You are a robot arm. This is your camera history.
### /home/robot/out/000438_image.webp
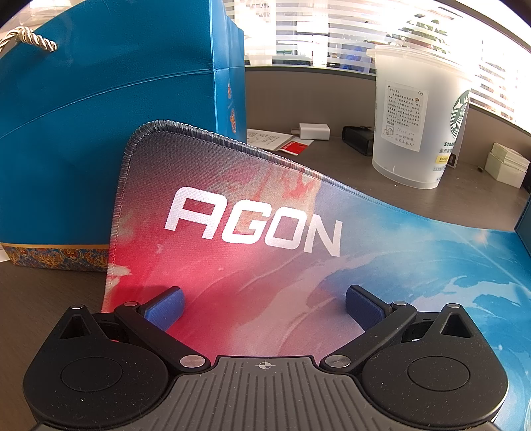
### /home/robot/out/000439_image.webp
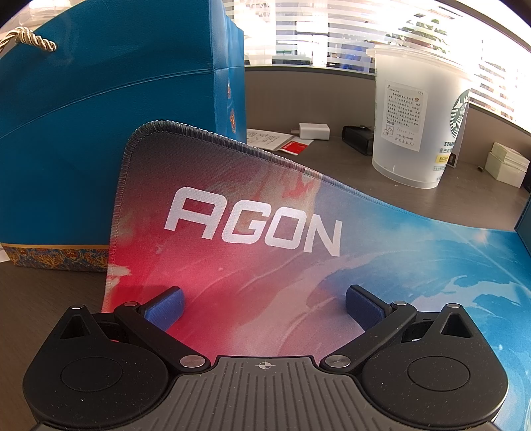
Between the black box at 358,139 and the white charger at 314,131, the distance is 8.5 cm.
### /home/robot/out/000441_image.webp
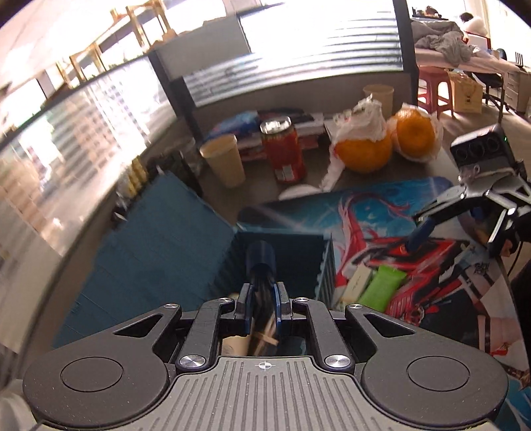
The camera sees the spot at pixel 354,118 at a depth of 35.8 cm.
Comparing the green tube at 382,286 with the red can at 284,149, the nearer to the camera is the green tube.
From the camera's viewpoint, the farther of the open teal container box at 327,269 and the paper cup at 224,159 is the paper cup.
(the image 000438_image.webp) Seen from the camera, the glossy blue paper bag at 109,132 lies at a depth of 10.9 cm.
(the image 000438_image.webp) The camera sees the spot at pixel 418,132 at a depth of 24.5 cm.
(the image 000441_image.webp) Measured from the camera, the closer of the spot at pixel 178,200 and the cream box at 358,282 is the spot at pixel 178,200.
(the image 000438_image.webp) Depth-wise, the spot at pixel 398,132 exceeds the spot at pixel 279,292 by 10.3 cm.
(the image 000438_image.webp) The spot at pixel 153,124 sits 9.9 cm from the camera.
